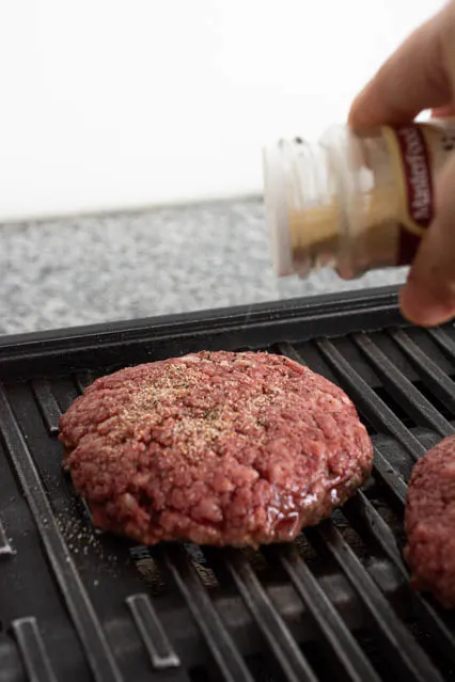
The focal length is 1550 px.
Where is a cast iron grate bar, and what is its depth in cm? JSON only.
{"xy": [370, 400], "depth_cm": 60.2}
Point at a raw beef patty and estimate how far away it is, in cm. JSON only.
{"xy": [214, 449], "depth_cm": 53.3}
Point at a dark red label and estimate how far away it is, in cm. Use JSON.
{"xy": [417, 175], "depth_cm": 47.7}
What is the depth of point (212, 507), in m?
0.51
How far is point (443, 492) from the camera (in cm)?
52.6
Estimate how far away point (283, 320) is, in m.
0.64
